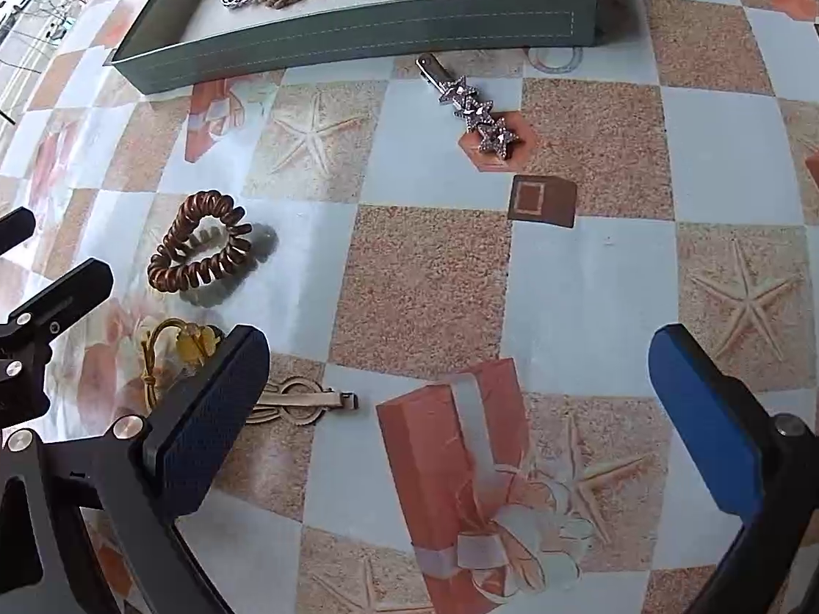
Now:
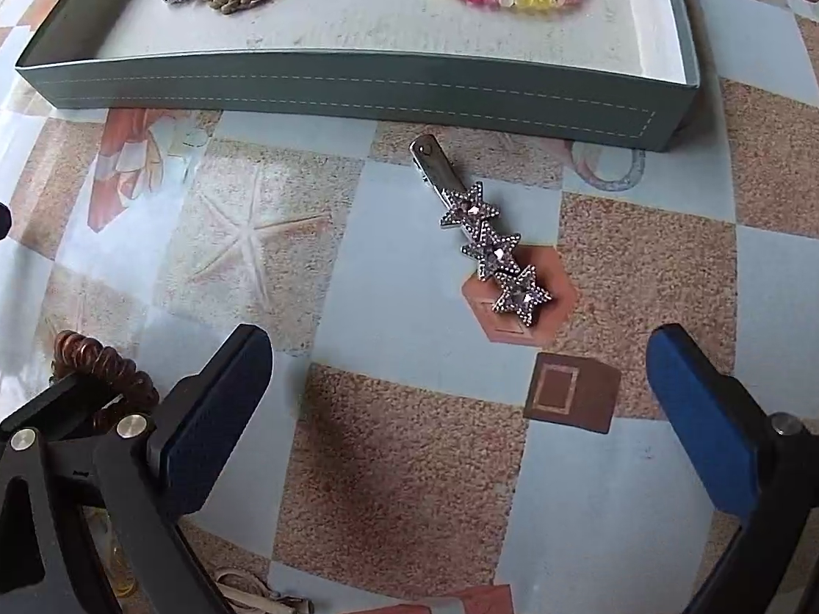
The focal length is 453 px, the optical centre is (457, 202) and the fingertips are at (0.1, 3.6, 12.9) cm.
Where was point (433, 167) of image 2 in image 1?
[432, 71]
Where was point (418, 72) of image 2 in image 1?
[415, 13]
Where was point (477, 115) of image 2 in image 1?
[459, 38]
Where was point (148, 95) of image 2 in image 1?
[227, 65]
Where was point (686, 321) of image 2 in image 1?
[624, 148]
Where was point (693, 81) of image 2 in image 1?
out of view
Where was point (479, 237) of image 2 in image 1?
[465, 106]
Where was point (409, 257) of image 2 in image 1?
[422, 129]
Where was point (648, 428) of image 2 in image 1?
[605, 222]
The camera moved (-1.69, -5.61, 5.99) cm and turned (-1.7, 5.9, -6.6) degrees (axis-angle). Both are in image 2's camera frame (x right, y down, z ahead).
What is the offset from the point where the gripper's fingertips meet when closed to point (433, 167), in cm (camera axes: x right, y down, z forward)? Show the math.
Same point in image 1: (432, 71)
Lens distortion: small
Corrected for the turn = (432, 71) rotated by (1.7, -5.9, 6.6) degrees = (401, 50)
Disparity in y = 50 - 167 = -117 px
Pixels from centre = 50 - 202 = -152 px
Depth = (focal length · move down - pixels from centre · move ahead) / disparity = (453 · (-5.61) - (-152) · 5.99) / (-117) = (-2541.33 - (-910.48)) / (-117) = -1630.85 / (-117) = 13.9 cm
Right of the camera = (x - centre x) · depth / focal length = (433 - 457) · 13.9 / 453 = -0.7 cm
Down from the camera = (y - centre y) · depth / focal length = (167 - 202) · 13.9 / 453 = -1.1 cm
From the fingertips = (right, down, depth) - fingertips = (-0.7, -1.1, 13.9) - (0.1, 3.6, 12.9) = (-0.8, -4.7, 1.0) cm
Would the fingertips close on that exact spot? no
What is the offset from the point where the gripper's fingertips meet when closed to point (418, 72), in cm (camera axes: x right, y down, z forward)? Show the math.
Same point in image 1: (415, 13)
Lens distortion: too large to triangulate
Depth by eye ≈ 12.3 cm
Right of the camera = (x - centre x) · depth / focal length = (418 - 457) · 12.3 / 453 = -1.1 cm
Down from the camera = (y - centre y) · depth / focal length = (72 - 202) · 12.3 / 453 = -3.5 cm
From the fingertips = (right, down, depth) - fingertips = (-1.1, -3.5, 12.3) - (0.1, 3.6, 12.9) = (-1.2, -7.1, -0.6) cm
Would the fingertips close on that exact spot? no
